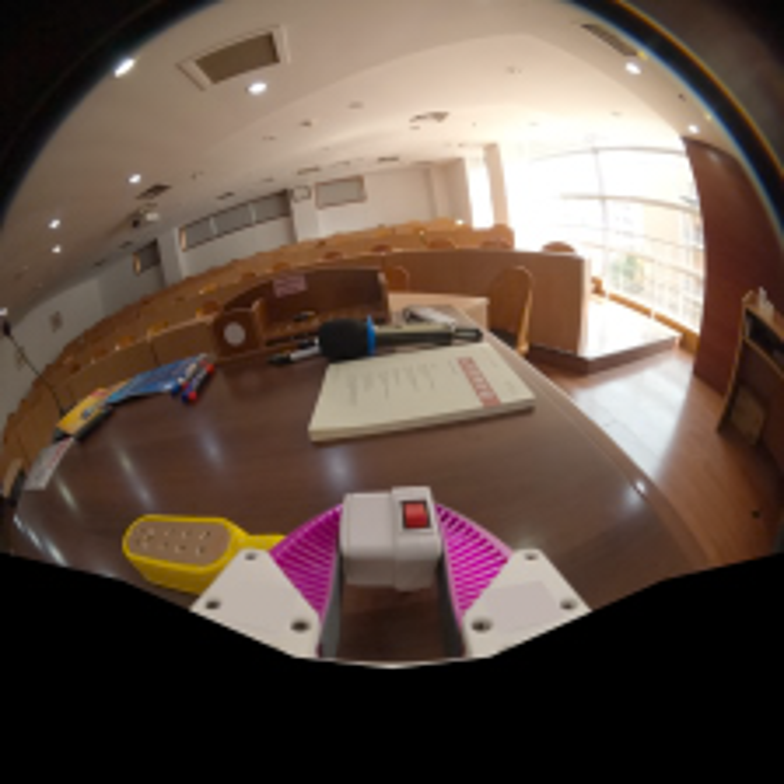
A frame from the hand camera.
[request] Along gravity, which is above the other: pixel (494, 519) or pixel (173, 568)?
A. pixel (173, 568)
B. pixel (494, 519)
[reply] A
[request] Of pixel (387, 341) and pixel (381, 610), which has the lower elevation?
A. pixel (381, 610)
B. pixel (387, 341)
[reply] A
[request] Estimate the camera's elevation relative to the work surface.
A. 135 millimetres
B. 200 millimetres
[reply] B
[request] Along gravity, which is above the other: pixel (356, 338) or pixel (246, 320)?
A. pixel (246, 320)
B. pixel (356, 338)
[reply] A
